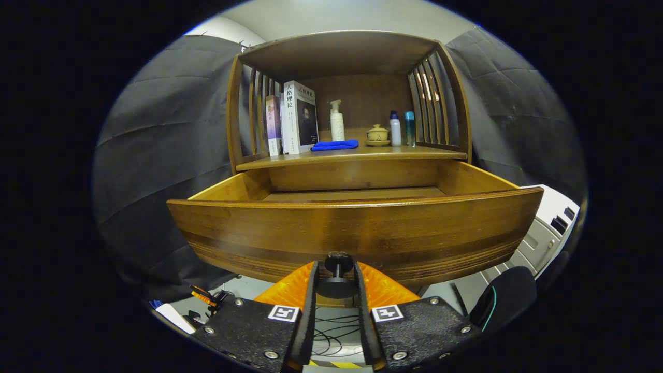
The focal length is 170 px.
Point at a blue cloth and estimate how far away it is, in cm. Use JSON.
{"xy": [335, 145], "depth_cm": 50.2}
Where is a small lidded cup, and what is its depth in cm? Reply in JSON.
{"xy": [377, 134], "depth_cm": 49.5}
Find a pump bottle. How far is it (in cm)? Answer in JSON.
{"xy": [337, 122], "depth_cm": 51.2}
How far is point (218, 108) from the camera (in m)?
0.74
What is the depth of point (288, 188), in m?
0.49
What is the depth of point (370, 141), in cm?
51.8
